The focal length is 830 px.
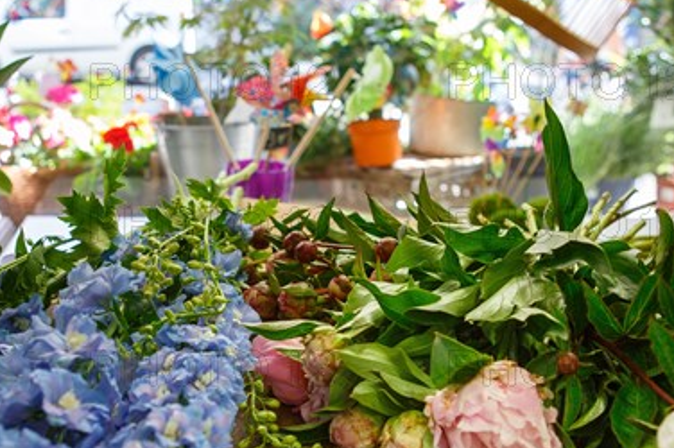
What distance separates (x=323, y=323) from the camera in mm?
760

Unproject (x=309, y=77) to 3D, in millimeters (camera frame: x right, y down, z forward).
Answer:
(-56, -284, 1632)

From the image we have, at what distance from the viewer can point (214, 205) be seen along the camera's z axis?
0.85 metres

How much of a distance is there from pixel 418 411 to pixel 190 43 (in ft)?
7.45

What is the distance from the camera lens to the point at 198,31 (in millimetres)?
2592

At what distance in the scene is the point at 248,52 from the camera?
7.65ft

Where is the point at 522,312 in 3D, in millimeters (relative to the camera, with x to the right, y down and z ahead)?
(132, 64, 604)

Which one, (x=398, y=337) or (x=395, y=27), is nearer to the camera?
(x=398, y=337)

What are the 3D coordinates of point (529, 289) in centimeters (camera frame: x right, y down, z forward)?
(14, 5, 63)

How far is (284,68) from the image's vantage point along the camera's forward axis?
5.39ft

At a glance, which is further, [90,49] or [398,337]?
[90,49]

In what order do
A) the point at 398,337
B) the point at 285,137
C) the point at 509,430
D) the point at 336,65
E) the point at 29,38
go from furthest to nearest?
the point at 29,38
the point at 336,65
the point at 285,137
the point at 398,337
the point at 509,430

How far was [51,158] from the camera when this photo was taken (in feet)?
7.98

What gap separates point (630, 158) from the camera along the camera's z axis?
2812 mm

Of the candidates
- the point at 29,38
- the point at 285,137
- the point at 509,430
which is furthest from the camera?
the point at 29,38

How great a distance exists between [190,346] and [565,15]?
1.76 meters

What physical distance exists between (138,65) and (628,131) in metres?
1.72

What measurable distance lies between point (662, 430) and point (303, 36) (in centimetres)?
227

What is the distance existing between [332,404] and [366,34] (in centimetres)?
204

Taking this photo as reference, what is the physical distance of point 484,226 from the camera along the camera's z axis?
26.5 inches

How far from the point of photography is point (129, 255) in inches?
28.4

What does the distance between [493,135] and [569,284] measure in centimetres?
182

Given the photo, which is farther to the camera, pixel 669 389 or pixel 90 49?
pixel 90 49
